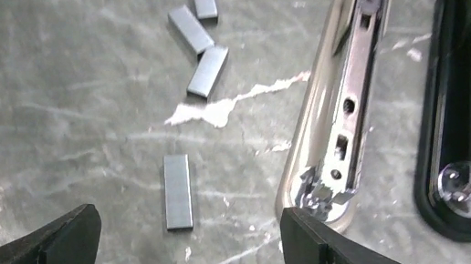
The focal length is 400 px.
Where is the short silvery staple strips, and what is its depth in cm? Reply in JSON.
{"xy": [178, 191], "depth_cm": 19.3}
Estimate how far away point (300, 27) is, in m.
0.237
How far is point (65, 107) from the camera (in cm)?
21.4
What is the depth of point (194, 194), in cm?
19.7
